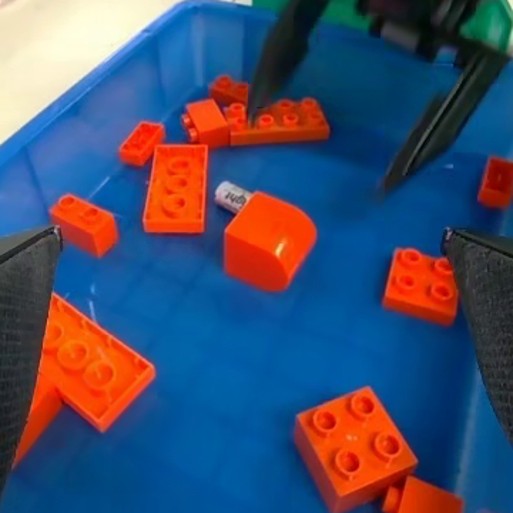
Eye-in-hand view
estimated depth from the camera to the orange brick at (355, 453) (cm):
17.7
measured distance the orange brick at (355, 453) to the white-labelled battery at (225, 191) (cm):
13.8
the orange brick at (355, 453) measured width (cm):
3.2
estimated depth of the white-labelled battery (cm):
27.9
